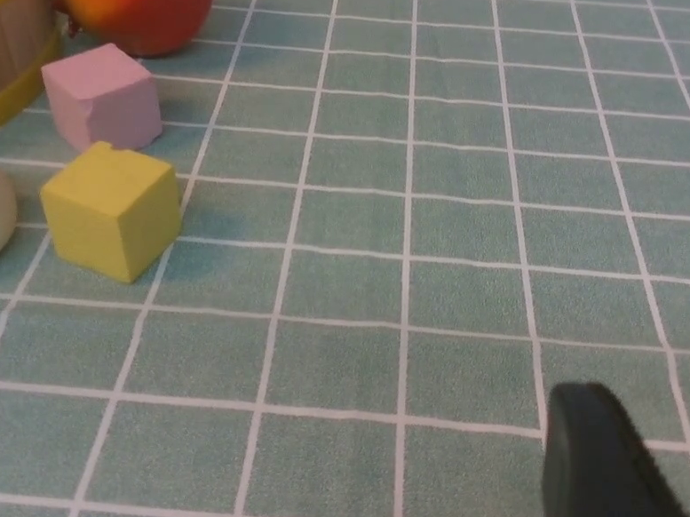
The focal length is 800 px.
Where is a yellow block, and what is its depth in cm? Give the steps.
Location: (108, 199)
Endpoints: (45, 184), (177, 235)
Size in pixels = √((177 - 45)² + (235 - 184)²) = 142 px
Physical size ≈ 5.4 cm
Distance = focal length × physical size / size in pixels = 800 × 5.4 / 142 = 30.4 cm
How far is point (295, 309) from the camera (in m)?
0.303
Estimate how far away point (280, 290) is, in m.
0.310
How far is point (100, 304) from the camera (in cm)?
30.1
